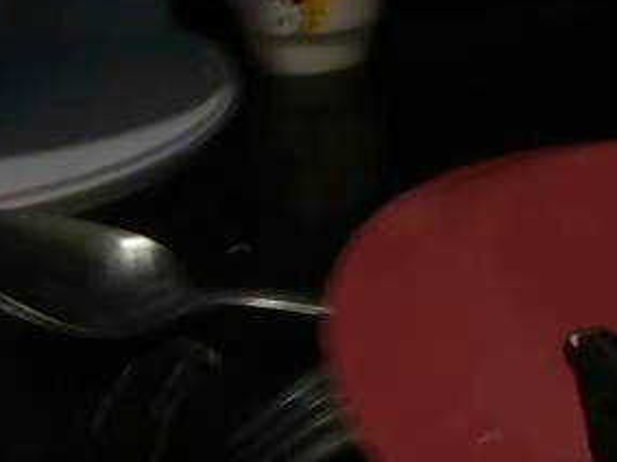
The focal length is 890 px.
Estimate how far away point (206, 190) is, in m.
0.35
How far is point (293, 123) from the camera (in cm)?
41.1
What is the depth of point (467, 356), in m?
0.20
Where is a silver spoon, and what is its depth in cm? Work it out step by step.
Location: (79, 277)
Edges: (119, 338), (138, 236)
Apparent size = √((138 - 119)² + (338 - 236)²) = 104 px
Actual size ≈ 2.9 cm
Depth = focal length × actual size / apparent size = 890 × 2.9 / 104 = 24.8 cm
